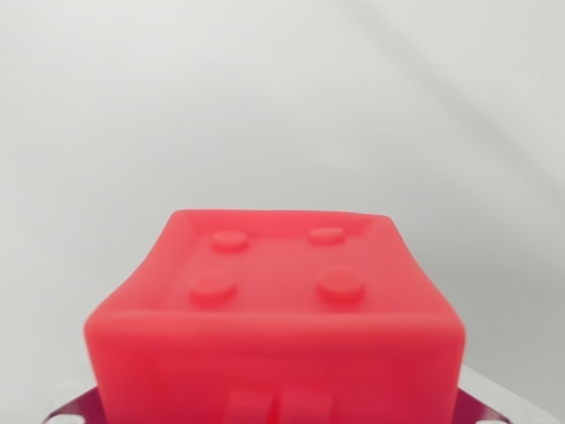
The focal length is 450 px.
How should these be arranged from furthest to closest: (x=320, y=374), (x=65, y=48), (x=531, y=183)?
(x=531, y=183), (x=65, y=48), (x=320, y=374)

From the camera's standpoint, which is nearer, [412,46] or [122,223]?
[412,46]

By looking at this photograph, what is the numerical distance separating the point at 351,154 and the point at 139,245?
137 millimetres

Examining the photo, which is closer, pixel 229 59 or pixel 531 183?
pixel 229 59

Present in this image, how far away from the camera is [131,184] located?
0.848 ft

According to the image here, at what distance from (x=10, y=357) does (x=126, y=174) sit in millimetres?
146

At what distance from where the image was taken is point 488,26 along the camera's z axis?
0.237m

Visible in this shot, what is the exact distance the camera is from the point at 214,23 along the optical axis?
0.236m

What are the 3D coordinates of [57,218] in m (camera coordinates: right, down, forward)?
(-0.136, 0.003, 0.264)

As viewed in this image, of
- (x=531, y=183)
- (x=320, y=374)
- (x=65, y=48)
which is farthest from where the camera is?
(x=531, y=183)

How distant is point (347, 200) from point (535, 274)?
0.126 m

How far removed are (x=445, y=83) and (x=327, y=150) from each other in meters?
0.073

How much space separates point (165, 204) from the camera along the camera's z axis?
26.2 cm

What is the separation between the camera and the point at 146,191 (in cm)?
26.0

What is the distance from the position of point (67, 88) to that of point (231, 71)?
0.294 feet

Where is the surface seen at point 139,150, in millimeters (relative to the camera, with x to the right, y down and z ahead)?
(-85, -36, 253)

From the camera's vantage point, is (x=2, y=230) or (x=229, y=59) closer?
(x=229, y=59)

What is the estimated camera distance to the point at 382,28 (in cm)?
23.7

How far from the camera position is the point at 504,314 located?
11.17 inches

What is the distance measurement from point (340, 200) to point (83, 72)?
0.158 metres

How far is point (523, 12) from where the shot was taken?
0.773ft

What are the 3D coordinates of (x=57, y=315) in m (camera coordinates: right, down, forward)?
(-0.145, 0.064, 0.281)

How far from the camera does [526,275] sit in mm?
276
